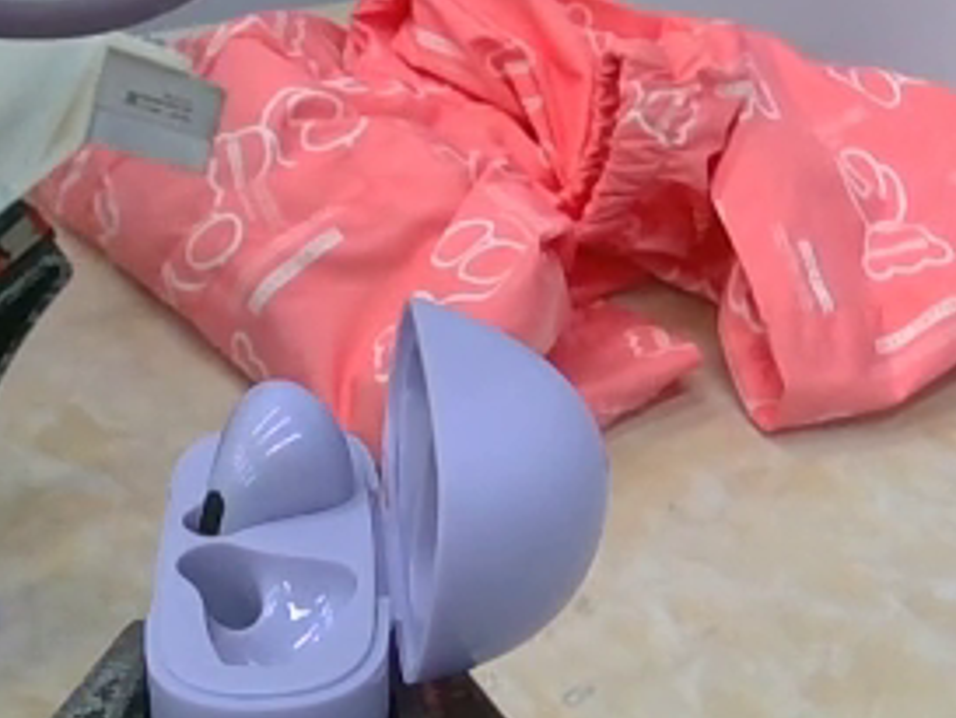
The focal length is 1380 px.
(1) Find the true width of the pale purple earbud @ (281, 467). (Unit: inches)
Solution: 0.5 in
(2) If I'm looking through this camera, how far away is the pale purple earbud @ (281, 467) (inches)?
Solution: 5.0 in
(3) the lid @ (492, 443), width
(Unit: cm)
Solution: 2.0 cm
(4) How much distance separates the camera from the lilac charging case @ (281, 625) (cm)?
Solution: 11.7 cm
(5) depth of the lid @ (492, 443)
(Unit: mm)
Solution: 110 mm
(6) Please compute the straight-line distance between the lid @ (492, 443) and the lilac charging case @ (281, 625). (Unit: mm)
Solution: 24 mm
